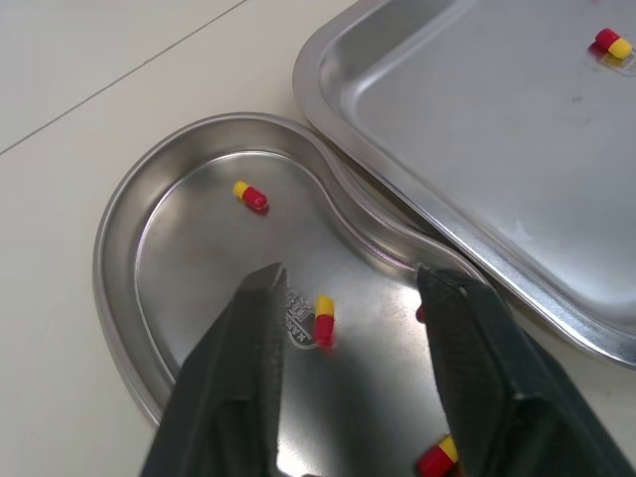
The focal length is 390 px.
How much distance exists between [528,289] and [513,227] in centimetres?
4.3

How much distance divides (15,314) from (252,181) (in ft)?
0.380

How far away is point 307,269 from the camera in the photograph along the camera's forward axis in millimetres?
168

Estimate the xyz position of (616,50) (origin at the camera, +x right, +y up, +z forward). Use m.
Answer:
(0.151, 0.099, 0.201)

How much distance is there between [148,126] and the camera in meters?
0.205

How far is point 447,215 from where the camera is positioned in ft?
0.493

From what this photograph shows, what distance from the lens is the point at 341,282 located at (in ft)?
0.537

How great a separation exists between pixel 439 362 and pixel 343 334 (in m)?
0.076

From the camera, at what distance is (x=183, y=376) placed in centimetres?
6.4

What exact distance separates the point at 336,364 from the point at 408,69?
155mm

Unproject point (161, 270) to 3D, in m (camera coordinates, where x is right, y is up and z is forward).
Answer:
(-0.068, -0.013, 0.162)

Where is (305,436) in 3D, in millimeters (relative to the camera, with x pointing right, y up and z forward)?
(-7, -71, 141)

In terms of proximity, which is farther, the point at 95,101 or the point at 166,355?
the point at 95,101

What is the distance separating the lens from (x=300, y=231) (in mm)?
173

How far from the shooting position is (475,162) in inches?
7.26

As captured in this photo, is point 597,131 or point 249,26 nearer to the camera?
point 597,131

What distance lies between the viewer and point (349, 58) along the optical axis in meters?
0.194

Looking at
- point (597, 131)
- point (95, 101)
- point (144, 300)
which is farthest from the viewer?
point (95, 101)

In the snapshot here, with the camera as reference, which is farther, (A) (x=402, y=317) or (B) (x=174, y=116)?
(B) (x=174, y=116)

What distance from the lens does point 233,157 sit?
18.6 centimetres

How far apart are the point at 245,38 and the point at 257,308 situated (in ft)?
0.689

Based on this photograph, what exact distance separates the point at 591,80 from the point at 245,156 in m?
0.181

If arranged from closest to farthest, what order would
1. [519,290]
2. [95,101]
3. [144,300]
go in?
[519,290], [144,300], [95,101]
